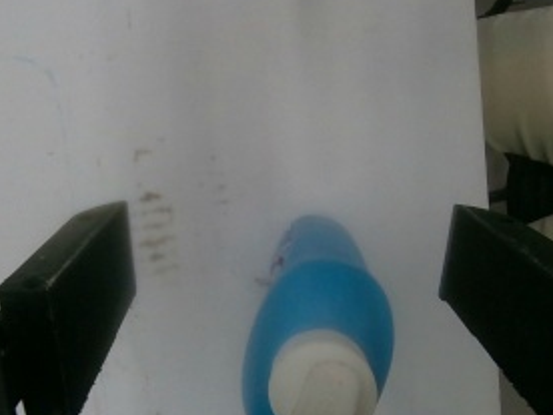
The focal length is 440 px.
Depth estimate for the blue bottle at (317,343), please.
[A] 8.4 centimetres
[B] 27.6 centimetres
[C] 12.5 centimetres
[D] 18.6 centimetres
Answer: [C]
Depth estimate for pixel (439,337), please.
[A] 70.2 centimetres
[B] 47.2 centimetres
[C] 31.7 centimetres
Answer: [C]
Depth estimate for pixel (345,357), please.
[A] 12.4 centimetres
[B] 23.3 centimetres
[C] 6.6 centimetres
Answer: [A]
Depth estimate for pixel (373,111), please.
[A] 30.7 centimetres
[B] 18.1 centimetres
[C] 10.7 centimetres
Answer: [A]
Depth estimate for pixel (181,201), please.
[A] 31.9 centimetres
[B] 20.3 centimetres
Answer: [A]
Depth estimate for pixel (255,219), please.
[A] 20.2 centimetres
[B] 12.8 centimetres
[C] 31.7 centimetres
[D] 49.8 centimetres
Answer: [C]
